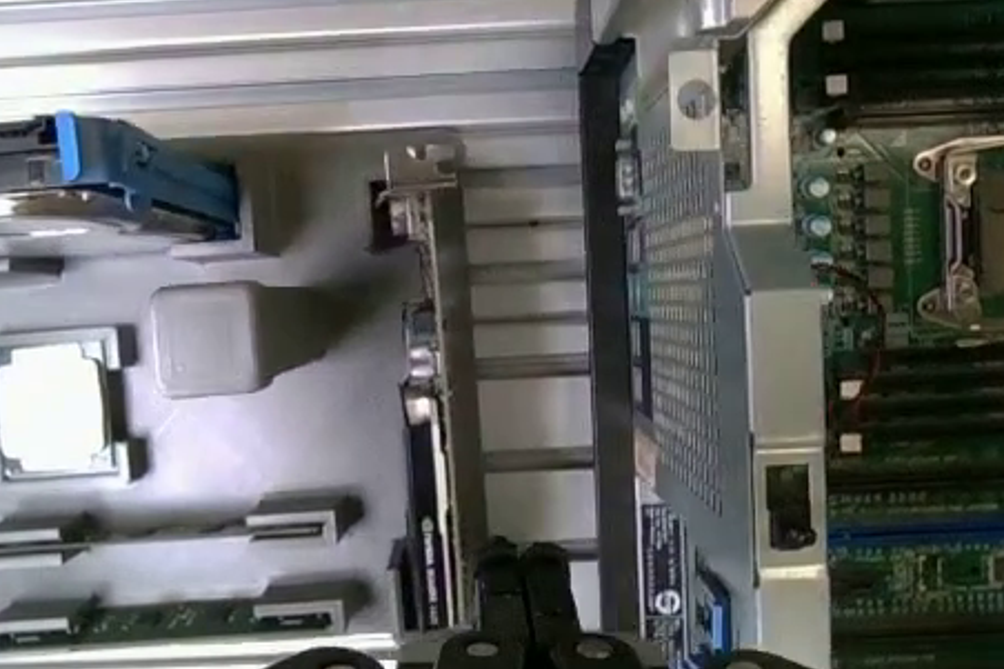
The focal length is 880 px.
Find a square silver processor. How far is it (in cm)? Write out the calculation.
Pixel: (52, 378)
Endpoints: (56, 334), (66, 476)
Size in pixels = sqrt((66 - 56)^2 + (476 - 334)^2) = 142 px
True size: about 5.8 cm
Distance = focal length * true size / size in pixels = 880 * 5.8 / 142 = 35.9 cm
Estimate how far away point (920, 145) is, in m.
0.340
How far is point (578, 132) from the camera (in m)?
0.360
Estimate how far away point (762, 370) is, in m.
0.197
